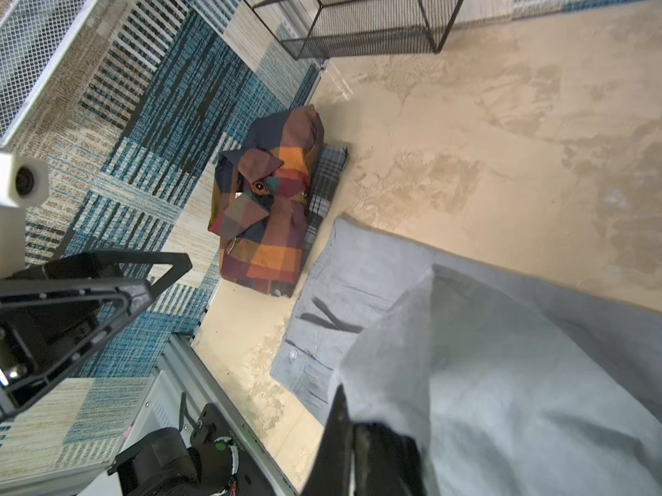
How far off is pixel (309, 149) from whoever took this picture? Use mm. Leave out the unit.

453

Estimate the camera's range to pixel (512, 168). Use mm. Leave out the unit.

336

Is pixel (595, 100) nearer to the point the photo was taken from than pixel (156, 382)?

yes

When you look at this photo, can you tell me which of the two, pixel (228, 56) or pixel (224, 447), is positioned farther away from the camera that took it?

pixel (228, 56)

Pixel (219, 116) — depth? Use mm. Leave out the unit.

604

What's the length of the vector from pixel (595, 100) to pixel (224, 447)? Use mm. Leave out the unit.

667

